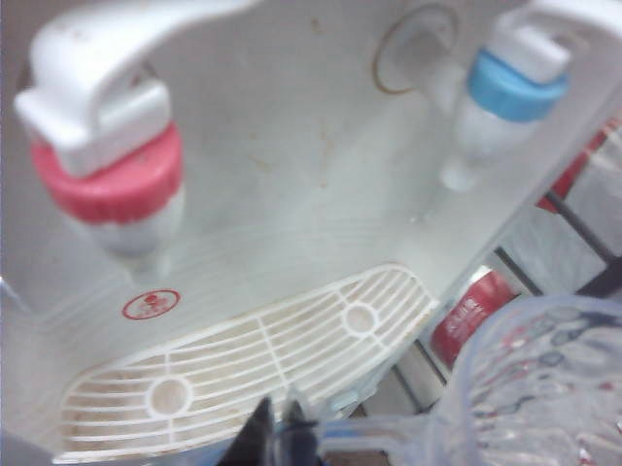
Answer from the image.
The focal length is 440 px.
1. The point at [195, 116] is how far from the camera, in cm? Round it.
I'd say 14 cm.
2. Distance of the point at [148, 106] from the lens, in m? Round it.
Somewhere near 0.08 m.
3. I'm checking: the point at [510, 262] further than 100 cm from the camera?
no
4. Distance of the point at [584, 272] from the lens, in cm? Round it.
I'd say 44 cm.
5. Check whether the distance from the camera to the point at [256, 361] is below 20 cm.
no
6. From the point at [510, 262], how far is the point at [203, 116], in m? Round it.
Around 0.49 m.
